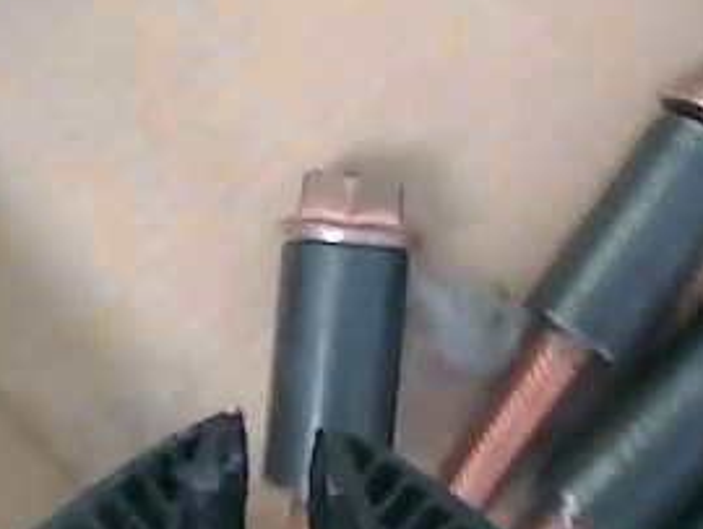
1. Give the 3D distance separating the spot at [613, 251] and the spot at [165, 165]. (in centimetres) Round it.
7
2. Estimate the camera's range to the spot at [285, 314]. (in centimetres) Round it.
17
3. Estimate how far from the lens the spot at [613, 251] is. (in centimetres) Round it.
17
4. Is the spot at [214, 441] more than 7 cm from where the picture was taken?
Yes.
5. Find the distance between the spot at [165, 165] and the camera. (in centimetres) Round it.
18
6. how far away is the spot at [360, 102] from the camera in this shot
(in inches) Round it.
7
